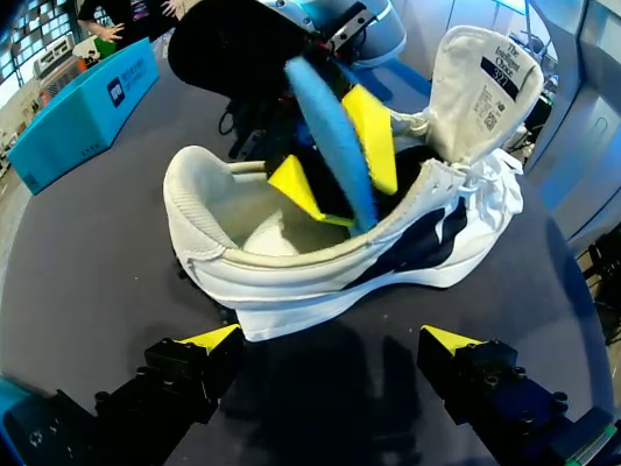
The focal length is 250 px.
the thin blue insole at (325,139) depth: 8.6 cm
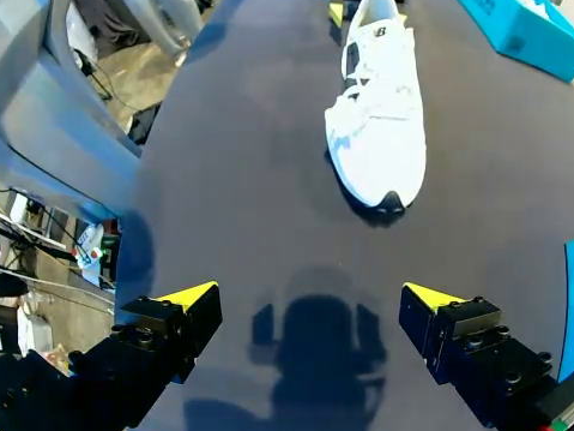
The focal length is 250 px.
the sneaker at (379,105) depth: 20.7 cm
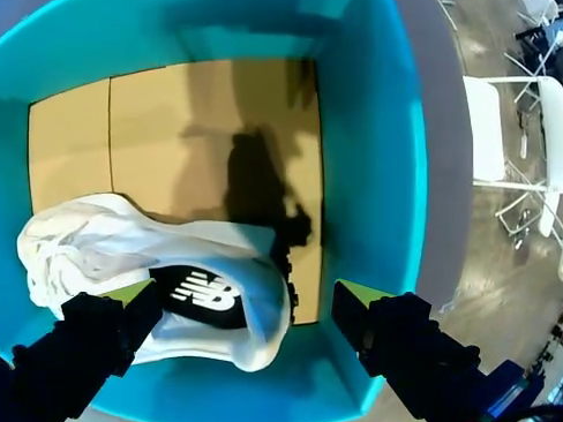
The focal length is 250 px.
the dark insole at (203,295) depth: 18.5 cm
